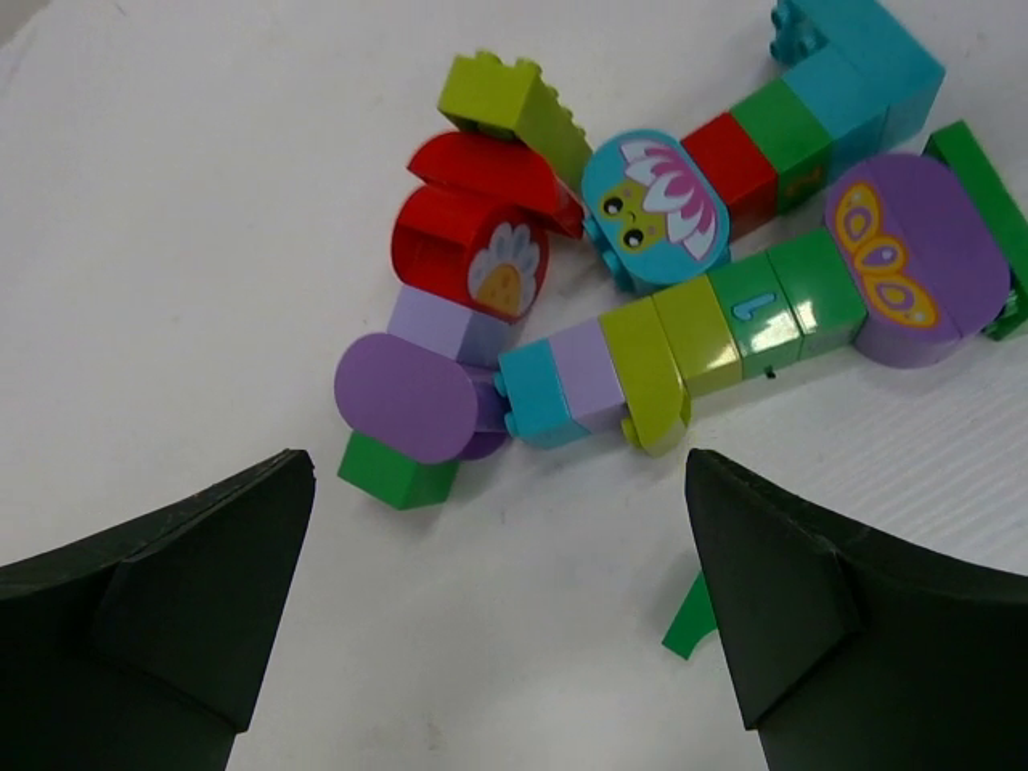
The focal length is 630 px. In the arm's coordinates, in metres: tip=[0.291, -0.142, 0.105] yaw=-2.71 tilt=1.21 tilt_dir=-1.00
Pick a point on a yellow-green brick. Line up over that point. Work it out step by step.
Yellow-green brick: pixel (691, 314)
Where the gripper would land: (589, 505)
Error right in the picture: about 0.046 m
Error up in the picture: about 0.056 m
Picture right, in the arm's axes = (cos(yaw), sin(yaw)) = (cos(-2.71), sin(-2.71)) = (-0.908, -0.418)
Picture up, in the arm's axes = (-sin(yaw), cos(yaw)) = (0.418, -0.908)
Move = error right * picture right + error up * picture up = 0.046 * (-0.908, -0.418) + 0.056 * (0.418, -0.908) = (-0.018, -0.070) m
Target = tip + move = (0.291, -0.142) + (-0.018, -0.070) = (0.273, -0.212) m
Length of the move = sqrt((-0.018)^2 + (-0.070)^2) = 0.072 m
Lined up already (within 0.02 m)? 0.072 >= 0.02, so no
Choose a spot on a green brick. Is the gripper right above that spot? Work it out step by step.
Green brick: pixel (776, 119)
Where the gripper would land: (589, 505)
Error right in the picture: about 0.078 m
Error up in the picture: about 0.120 m
Picture right, in the arm's axes = (cos(yaw), sin(yaw)) = (cos(-2.71), sin(-2.71)) = (-0.908, -0.418)
Picture up, in the arm's axes = (-sin(yaw), cos(yaw)) = (0.418, -0.908)
Move = error right * picture right + error up * picture up = 0.078 * (-0.908, -0.418) + 0.120 * (0.418, -0.908) = (-0.021, -0.142) m
Target = tip + move = (0.291, -0.142) + (-0.021, -0.142) = (0.270, -0.284) m
Length of the move = sqrt((-0.021)^2 + (-0.142)^2) = 0.144 m
Lined up (within 0.02 m)? 0.144 >= 0.02, so no
